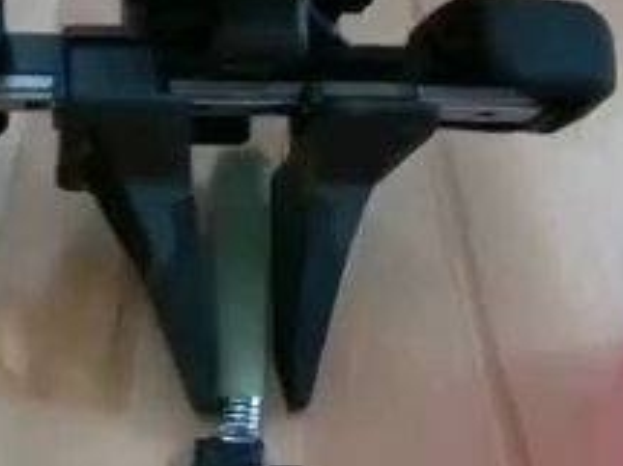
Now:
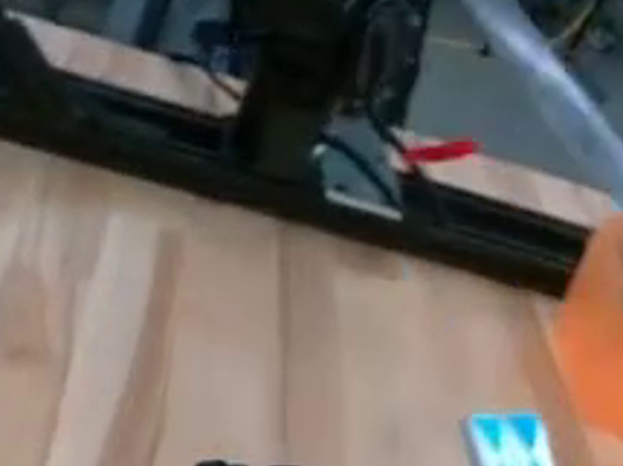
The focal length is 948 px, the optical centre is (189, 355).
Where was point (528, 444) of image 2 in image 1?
out of view
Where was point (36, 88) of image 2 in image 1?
out of view
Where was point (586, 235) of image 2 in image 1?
out of view
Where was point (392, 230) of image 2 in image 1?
out of view
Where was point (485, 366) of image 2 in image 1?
out of view
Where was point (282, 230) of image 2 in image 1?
out of view
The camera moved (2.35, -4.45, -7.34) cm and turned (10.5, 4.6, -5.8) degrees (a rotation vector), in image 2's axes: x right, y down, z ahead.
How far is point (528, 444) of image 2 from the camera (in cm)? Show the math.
In image 1: out of view, so can't triangulate
Depth ≈ 32.4 cm
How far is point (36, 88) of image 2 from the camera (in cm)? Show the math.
In image 1: out of view, so can't triangulate
Depth ≈ 53.3 cm
